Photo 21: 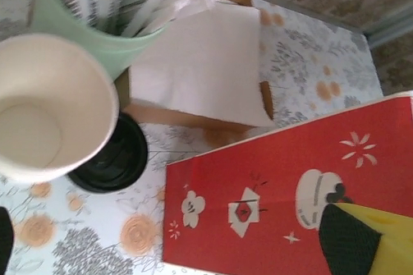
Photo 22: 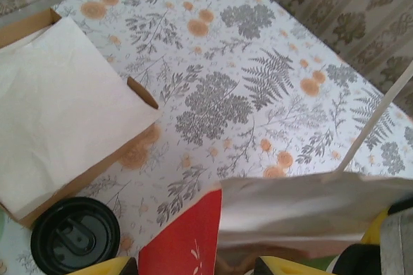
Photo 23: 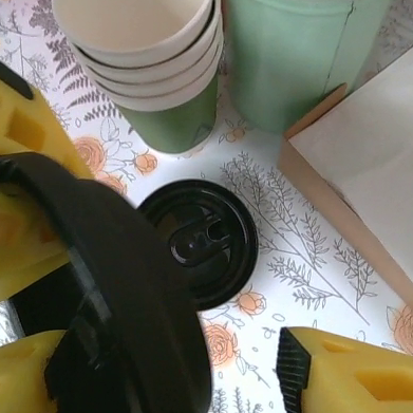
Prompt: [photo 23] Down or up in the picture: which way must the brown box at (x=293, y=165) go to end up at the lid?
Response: down

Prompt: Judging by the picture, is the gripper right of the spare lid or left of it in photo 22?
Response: right

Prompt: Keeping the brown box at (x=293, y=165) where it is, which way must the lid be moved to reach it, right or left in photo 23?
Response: right

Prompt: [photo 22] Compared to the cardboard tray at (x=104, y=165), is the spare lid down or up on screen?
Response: down

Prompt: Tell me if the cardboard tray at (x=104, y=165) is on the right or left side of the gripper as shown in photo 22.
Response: left

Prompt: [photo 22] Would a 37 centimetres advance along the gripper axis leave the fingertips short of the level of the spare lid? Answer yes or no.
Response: no

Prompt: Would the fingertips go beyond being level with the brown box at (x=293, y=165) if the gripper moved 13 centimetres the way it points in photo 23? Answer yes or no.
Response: no

